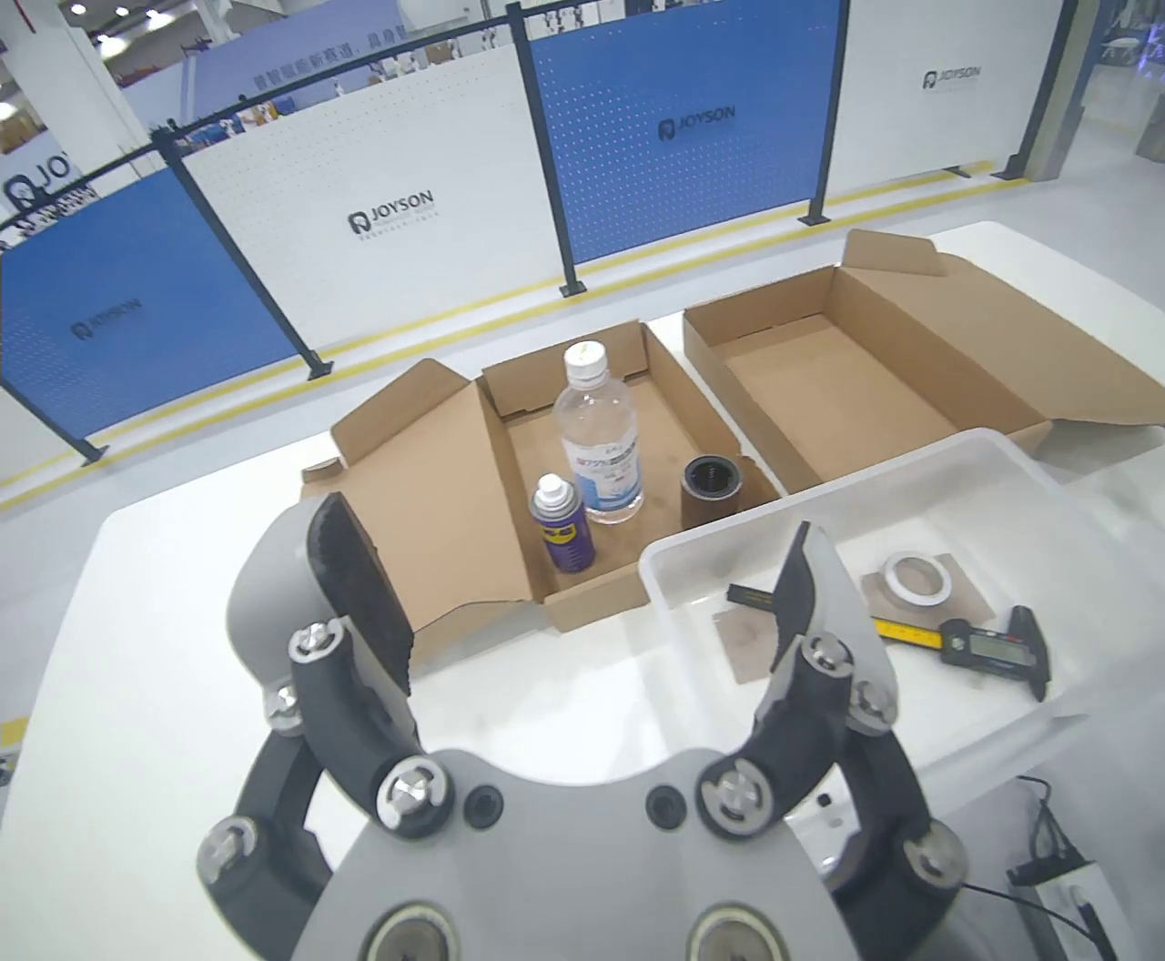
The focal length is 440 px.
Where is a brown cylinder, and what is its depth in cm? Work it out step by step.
Position in the image: (710, 485)
Endpoints: (681, 492), (740, 492)
Size in the image = 740 − 681 = 59 px
Physical size ≈ 4.8 cm
Distance from the camera = focal length × physical size ÷ size in the image = 440 × 4.8 ÷ 59 = 35.8 cm
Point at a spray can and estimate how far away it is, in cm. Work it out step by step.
Position in the image: (556, 505)
Endpoints: (542, 531), (585, 513)
Size in the image = √((585 − 542)² + (531 − 513)²) = 47 px
Physical size ≈ 3.8 cm
Distance from the camera = focal length × physical size ÷ size in the image = 440 × 3.8 ÷ 47 = 35.6 cm
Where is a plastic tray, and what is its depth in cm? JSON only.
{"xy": [968, 495], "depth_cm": 35.0}
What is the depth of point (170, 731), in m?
0.393
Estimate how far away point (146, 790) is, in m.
0.361
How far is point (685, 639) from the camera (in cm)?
36.2
